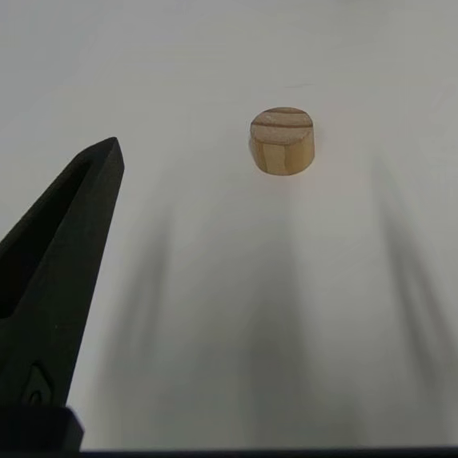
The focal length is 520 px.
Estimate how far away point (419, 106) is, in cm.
29.6
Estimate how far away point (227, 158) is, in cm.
27.8
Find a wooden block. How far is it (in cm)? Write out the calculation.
Position in the image: (282, 146)
Edge pixels: (282, 107), (282, 174)
Span in the image = 174 - 107 = 67 px
True span ≈ 3.5 cm
Depth = focal length × true span / span in the image = 520 × 3.5 / 67 = 27.2 cm
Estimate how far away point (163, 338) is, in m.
0.203
